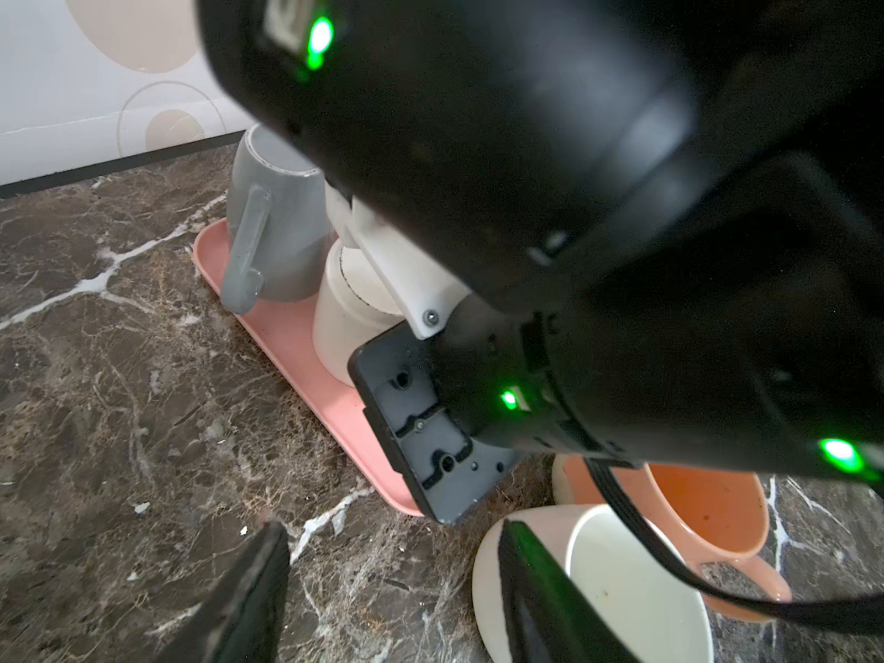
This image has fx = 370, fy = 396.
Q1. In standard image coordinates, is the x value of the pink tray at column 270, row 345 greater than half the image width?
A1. No.

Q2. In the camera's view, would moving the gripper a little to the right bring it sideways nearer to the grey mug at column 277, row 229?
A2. No.

